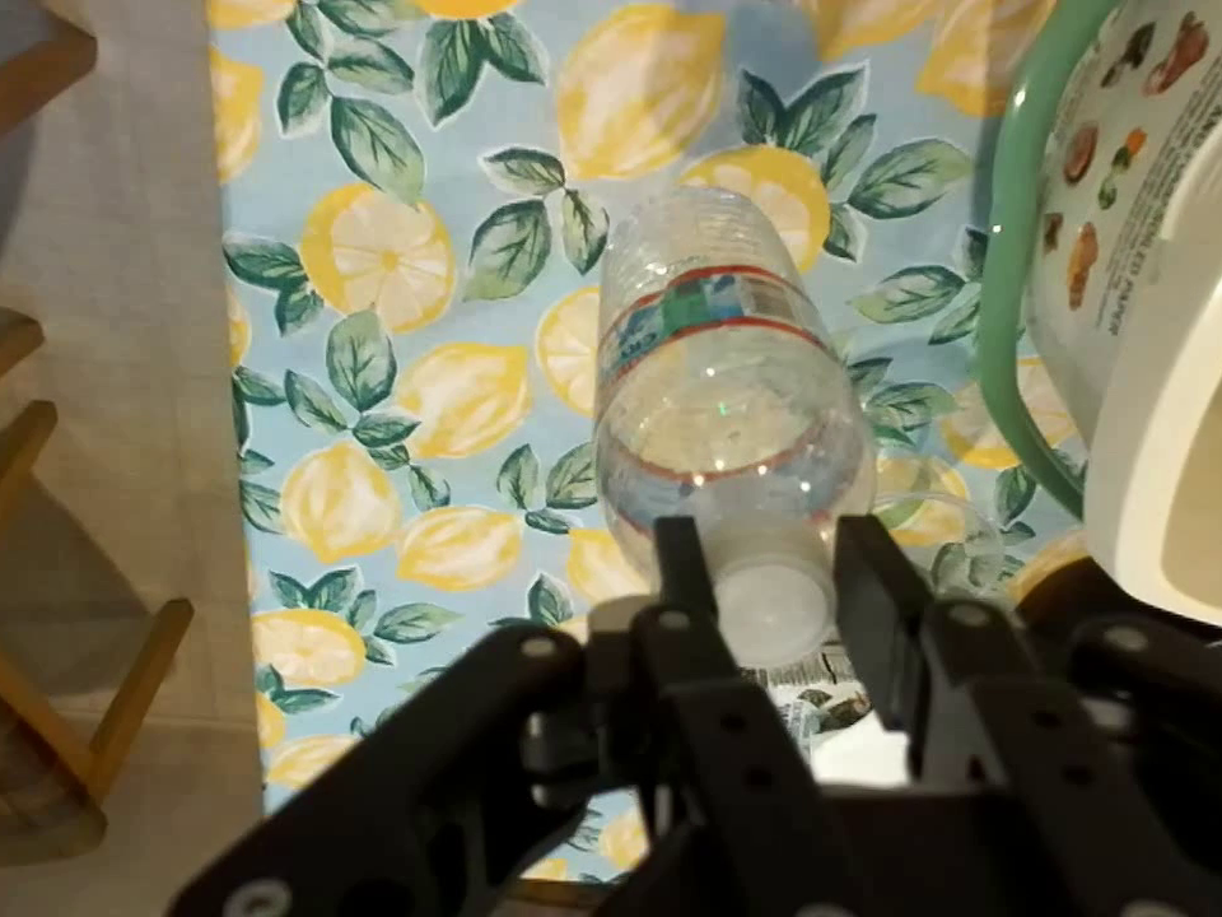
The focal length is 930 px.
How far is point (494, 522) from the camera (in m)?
0.559
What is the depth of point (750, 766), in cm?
9.1
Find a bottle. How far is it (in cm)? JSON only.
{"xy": [731, 434], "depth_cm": 19.0}
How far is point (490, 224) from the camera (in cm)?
45.0
